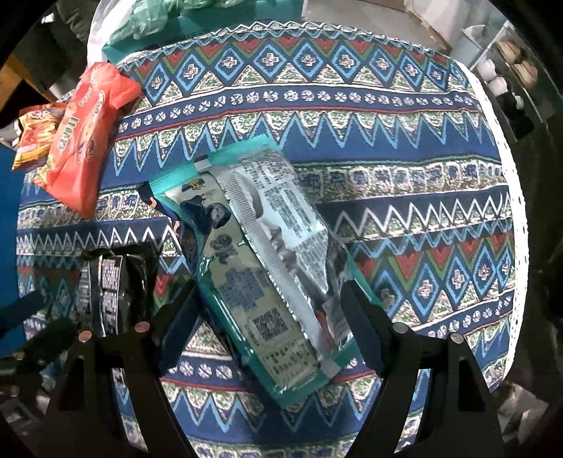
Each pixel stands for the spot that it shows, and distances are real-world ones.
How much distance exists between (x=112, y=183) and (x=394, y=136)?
204mm

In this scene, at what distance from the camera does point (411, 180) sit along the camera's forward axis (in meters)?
0.115

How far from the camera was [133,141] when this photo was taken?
0.131 meters

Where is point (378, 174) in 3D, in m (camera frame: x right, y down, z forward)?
(0.063, -0.032, 0.116)

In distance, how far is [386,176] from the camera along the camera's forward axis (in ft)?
0.380

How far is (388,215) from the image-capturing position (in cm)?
11.3

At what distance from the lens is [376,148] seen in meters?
0.119

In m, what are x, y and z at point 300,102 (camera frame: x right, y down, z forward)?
(0.018, -0.084, 0.127)

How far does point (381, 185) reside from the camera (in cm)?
11.5

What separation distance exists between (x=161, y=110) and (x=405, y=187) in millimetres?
181

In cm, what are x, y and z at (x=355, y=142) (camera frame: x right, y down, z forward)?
(5.1, -5.3, 12.0)

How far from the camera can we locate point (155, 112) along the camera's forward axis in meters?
0.134

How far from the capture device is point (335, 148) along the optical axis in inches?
4.73

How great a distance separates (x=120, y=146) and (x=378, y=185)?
0.612ft

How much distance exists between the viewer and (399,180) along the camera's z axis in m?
0.115
